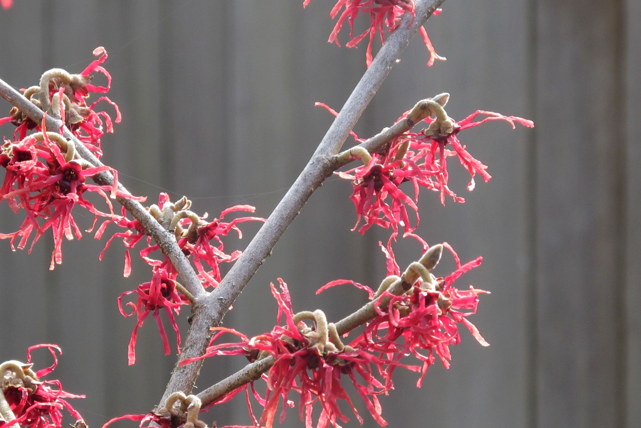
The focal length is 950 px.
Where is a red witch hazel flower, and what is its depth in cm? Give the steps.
Position in the image: (307, 368)
Endpoints: (217, 328), (381, 408)
Apparent size = √((381 − 217)² + (408 − 328)²) = 182 px
Real size ≈ 4.0 cm
Depth = focal length × real size / apparent size = 950 × 4.0 / 182 = 20.9 cm
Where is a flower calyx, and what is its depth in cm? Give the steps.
Position in the image: (320, 334)
Endpoints: (299, 312), (343, 361)
Apparent size = √((343 − 299)² + (361 − 312)²) = 66 px
Real size ≈ 1.4 cm
Depth = focal length × real size / apparent size = 950 × 1.4 / 66 = 20.2 cm
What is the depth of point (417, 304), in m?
0.206
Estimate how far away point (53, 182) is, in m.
0.219
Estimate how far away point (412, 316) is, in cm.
20.3
